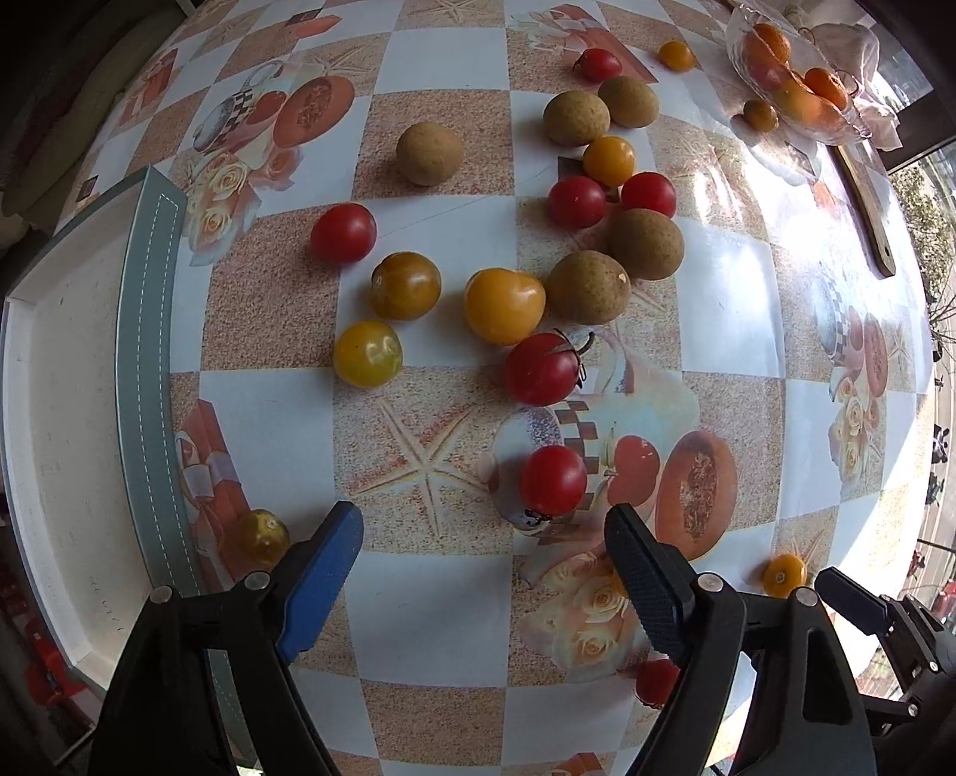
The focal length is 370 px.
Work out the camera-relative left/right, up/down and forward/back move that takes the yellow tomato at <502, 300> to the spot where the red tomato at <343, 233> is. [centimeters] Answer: 5.0 centimeters to the left; 2.6 centimeters up; 0.3 centimeters forward
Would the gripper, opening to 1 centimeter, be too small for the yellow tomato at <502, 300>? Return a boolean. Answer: True
